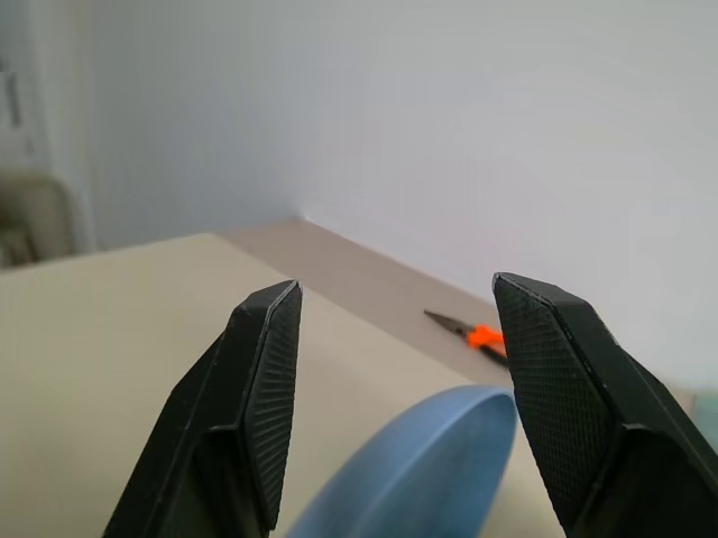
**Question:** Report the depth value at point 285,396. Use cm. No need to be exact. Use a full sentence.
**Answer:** The z-distance from the camera to point 285,396 is 8 centimetres.

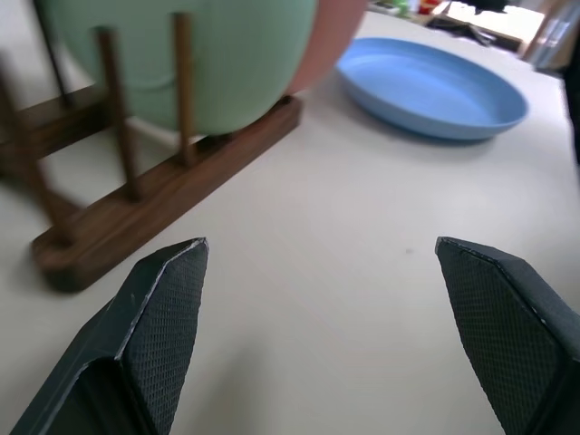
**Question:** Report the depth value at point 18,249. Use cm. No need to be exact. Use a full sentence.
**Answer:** The z-distance from the camera to point 18,249 is 16 centimetres.

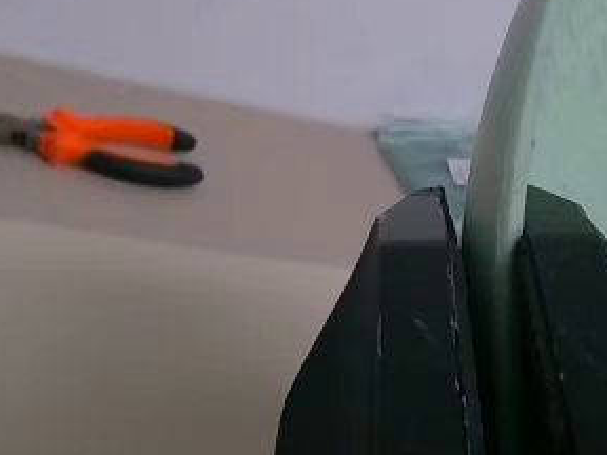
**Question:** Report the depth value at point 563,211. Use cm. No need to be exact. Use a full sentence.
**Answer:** The z-distance from the camera to point 563,211 is 8 centimetres.

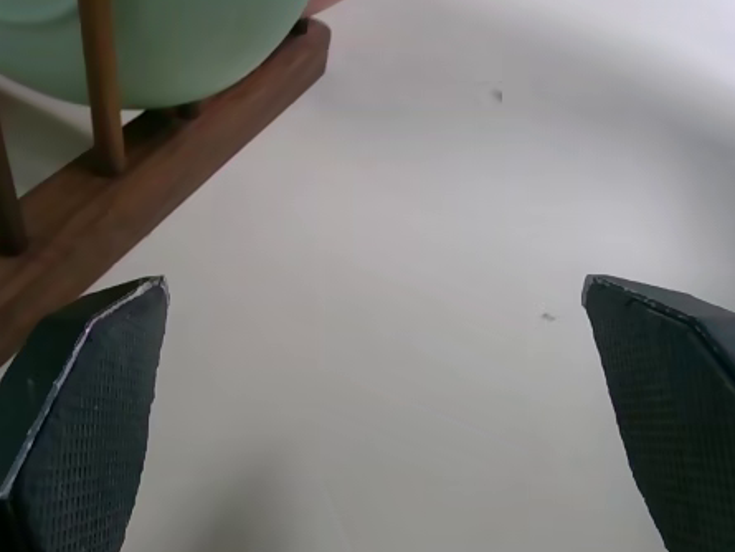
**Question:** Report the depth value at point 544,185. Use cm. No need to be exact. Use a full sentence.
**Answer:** The z-distance from the camera to point 544,185 is 25 centimetres.

